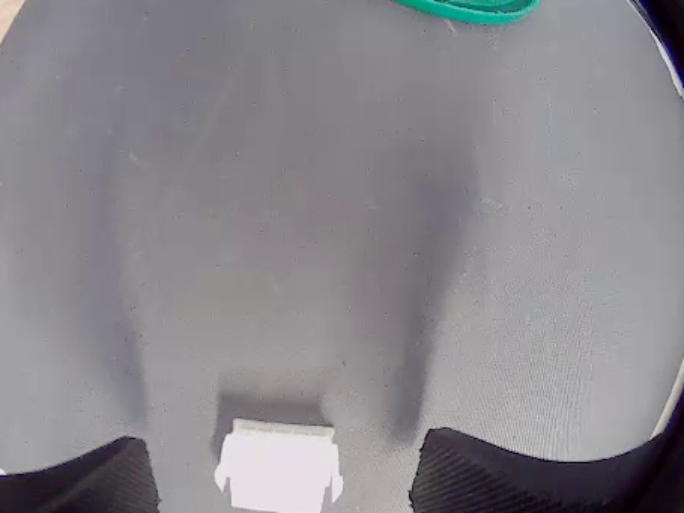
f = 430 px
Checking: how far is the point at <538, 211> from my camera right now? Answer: 97 millimetres
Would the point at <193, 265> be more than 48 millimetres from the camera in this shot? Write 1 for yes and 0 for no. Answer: 1
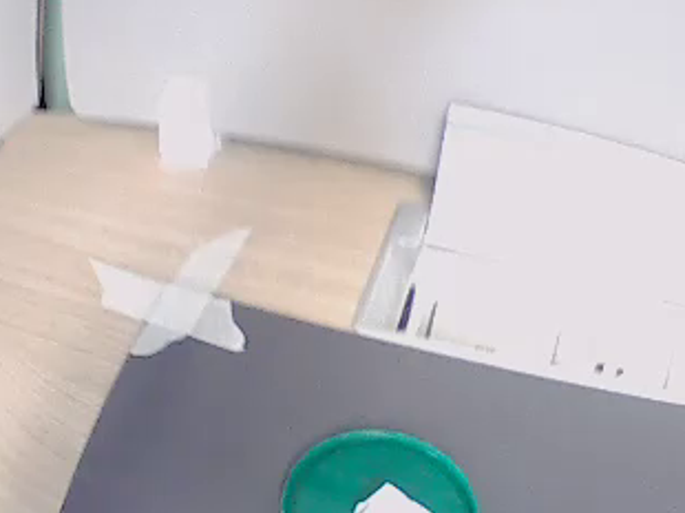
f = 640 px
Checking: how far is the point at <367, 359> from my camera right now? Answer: 321 millimetres
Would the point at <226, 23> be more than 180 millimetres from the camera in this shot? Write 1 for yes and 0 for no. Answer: 1
